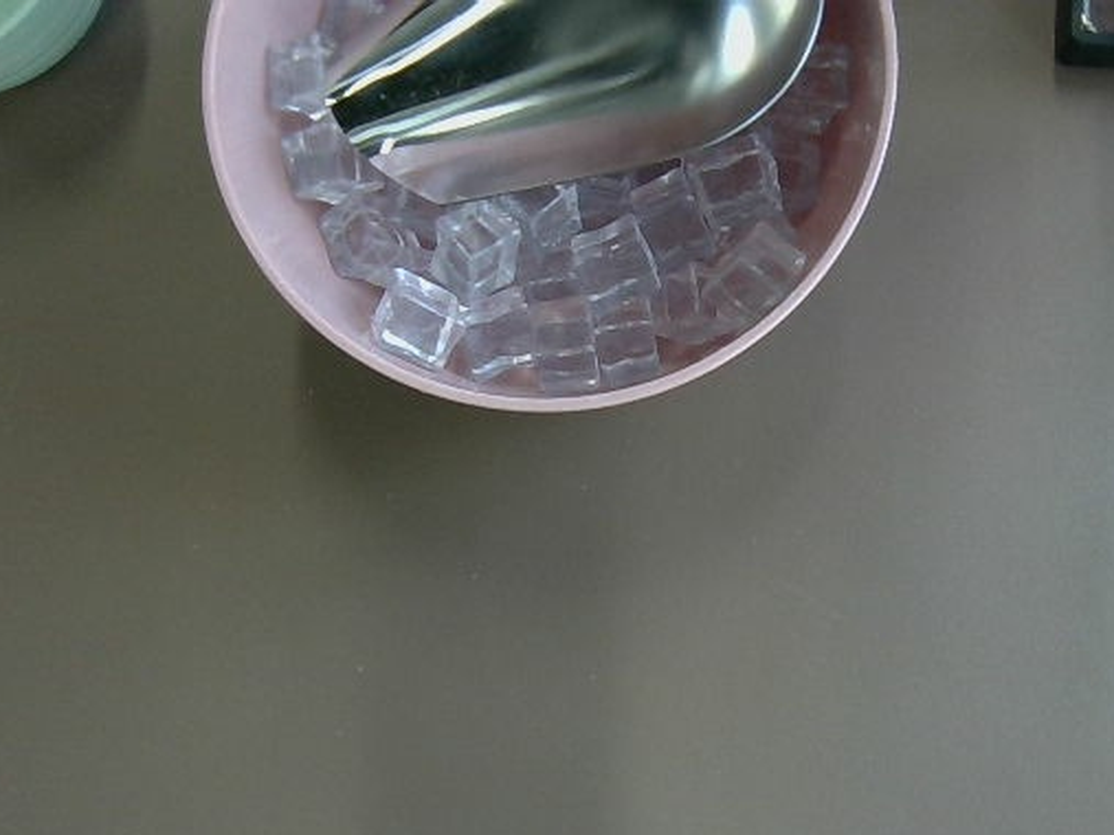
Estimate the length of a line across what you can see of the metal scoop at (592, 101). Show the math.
True size ≈ 13.0 cm
Edge pixels: (328, 101), (772, 101)
Size in pixels = 772 - 328 = 444 px
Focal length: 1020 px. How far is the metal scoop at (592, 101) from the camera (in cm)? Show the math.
Depth = focal length × true size / size in pixels = 1020 × 13.0 / 444 = 29.9 cm
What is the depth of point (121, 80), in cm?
39.0
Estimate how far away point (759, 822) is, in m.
0.366
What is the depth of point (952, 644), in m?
0.367
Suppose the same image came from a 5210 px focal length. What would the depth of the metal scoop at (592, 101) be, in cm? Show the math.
Depth = focal length × true size / size in pixels = 5210 × 13.0 / 444 = 152.5 cm
